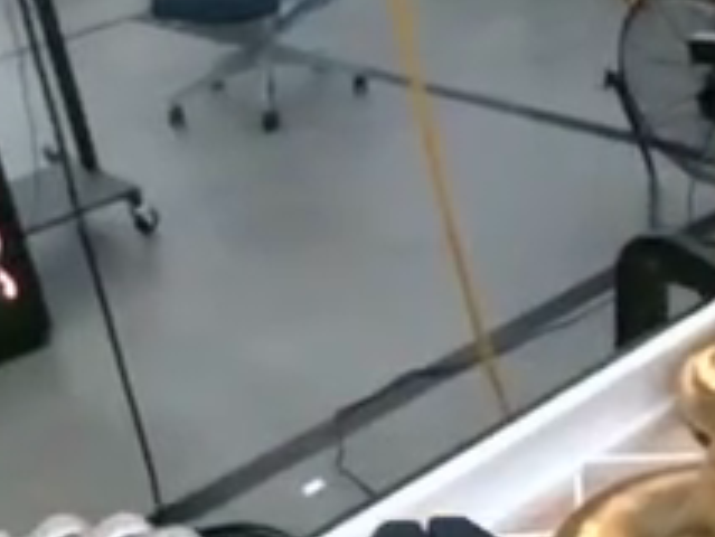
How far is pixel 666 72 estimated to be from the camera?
235.7cm

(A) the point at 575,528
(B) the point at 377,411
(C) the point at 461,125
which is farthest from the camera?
(C) the point at 461,125

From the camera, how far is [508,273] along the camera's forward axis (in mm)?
2391

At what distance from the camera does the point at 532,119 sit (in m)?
3.199

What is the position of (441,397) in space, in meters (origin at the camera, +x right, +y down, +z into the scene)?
(0.154, 0.242, 2.015)

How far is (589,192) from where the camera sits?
2.696 meters

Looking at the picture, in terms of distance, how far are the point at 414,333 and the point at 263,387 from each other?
0.334 metres

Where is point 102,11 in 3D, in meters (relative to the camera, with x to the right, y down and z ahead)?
(-0.971, -0.966, 4.183)

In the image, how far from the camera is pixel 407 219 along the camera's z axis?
8.948 ft

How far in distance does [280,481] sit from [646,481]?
1.681 metres

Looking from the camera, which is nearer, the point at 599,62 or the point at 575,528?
the point at 575,528

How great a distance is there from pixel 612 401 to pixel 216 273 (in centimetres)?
240.1

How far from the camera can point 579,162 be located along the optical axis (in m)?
2.874

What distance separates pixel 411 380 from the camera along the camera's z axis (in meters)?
2.076

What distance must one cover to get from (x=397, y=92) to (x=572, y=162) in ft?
2.930

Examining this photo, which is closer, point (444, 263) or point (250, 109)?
point (444, 263)

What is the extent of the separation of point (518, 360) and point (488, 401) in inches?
5.20

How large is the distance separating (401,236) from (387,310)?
35.6 centimetres

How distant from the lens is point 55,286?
268.7 centimetres

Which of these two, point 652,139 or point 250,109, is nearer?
point 652,139

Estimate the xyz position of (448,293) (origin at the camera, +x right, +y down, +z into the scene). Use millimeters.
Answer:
(193, 58, 2359)

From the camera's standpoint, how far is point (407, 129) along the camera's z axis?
3.283 m

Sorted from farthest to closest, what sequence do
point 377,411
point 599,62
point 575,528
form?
point 599,62 > point 377,411 > point 575,528
